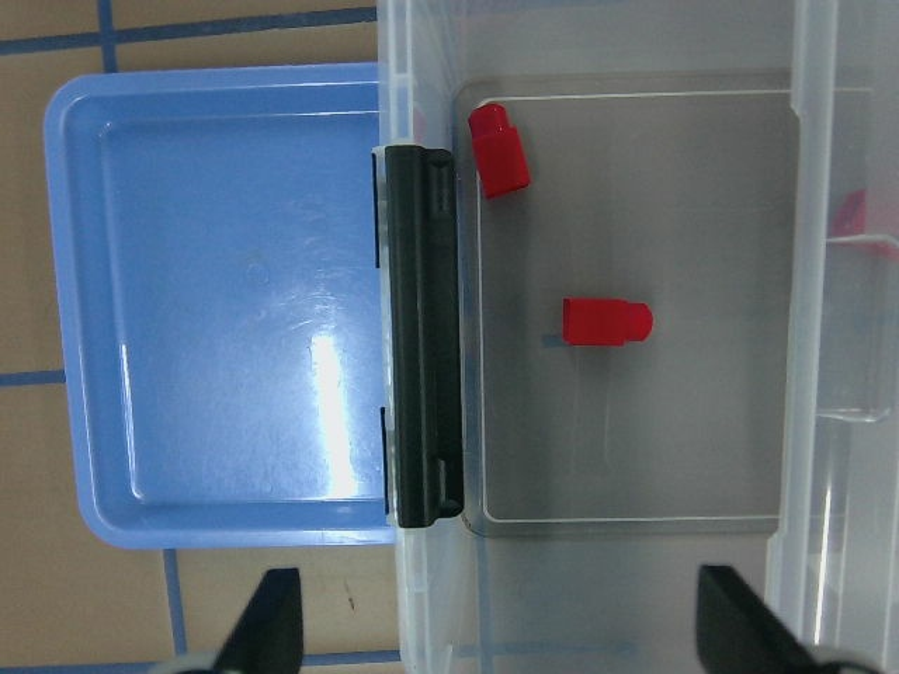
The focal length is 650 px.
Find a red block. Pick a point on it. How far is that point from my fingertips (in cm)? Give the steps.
Where the fingertips would meet: pixel (503, 573), depth ≈ 16.0 cm
Red block: pixel (594, 322), depth ≈ 43.9 cm
Ahead = object depth − fingertip depth = 43.9 − 16.0 = 27.9 cm
Right of the fingertips ≈ 8.2 cm
Down from the fingertips ≈ -6.8 cm
Distance = √(ahead² + right² + down²) = √(27.9² + 8.2² + (-6.8)²) = 29.9 cm
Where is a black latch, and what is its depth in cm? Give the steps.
Location: (419, 174)
Edge pixels: (419, 148), (430, 524)
Apparent size = √((430 − 419)² + (524 − 148)²) = 376 px
Real size ≈ 17.7 cm
Depth = focal length × real size / apparent size = 650 × 17.7 / 376 = 30.6 cm
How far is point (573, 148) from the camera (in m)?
0.460
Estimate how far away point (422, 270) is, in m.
0.302
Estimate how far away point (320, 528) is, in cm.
47.3
